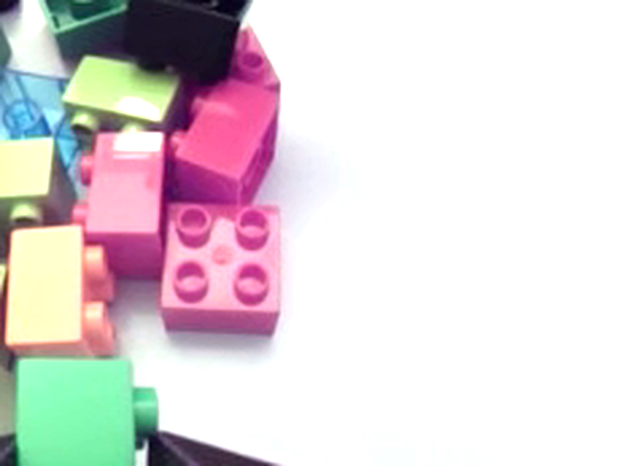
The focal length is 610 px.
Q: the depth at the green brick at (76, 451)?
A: 8.9 cm, roughly.
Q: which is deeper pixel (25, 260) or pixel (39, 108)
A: Looks like pixel (39, 108).
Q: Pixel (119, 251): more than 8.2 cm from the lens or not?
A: yes
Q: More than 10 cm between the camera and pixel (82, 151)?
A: yes
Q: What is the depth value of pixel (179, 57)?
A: It's about 16.5 cm away.
